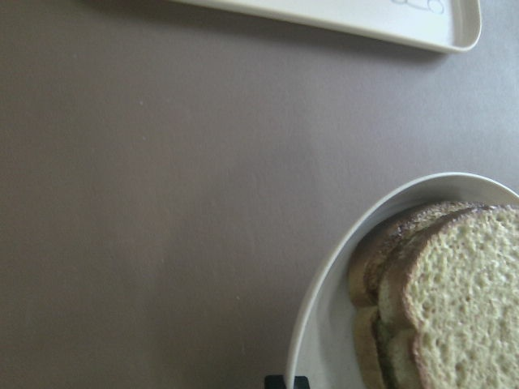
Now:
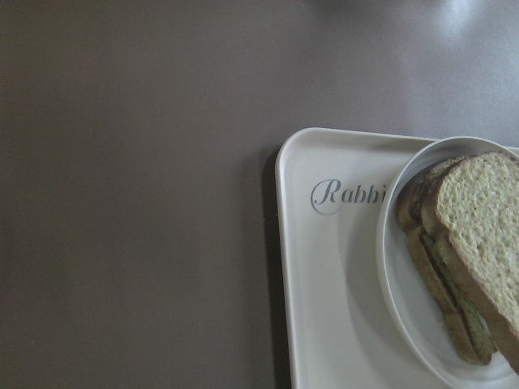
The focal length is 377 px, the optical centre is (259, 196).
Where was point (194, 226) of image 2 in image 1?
out of view
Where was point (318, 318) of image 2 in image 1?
out of view
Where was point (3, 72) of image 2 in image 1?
out of view
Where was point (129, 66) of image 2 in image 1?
out of view
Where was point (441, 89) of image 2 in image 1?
out of view
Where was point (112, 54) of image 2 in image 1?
out of view
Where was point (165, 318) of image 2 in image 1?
out of view
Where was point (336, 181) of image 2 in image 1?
out of view
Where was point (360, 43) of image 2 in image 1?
out of view
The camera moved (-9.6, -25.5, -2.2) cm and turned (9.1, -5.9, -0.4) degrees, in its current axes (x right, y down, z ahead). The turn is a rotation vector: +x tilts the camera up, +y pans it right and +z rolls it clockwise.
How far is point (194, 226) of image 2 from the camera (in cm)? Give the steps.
In image 1: out of view, so can't triangulate
Depth ≈ 23.9 cm
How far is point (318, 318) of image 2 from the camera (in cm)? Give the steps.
In image 1: out of view, so can't triangulate
Depth ≈ 25.0 cm
